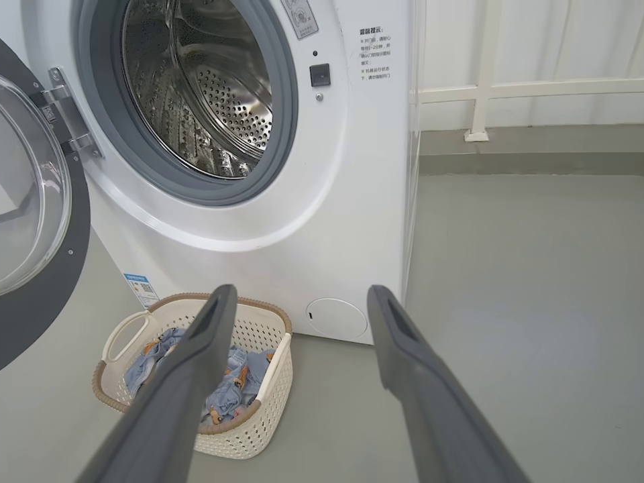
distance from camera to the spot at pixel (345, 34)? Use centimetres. Around 30.8 cm.
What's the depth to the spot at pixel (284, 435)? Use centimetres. 48.3 cm.
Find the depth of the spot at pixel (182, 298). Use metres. Depth: 0.577 m.
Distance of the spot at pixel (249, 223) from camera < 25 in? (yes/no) yes
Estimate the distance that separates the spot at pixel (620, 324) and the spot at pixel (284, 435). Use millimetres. My estimate is 577 mm.
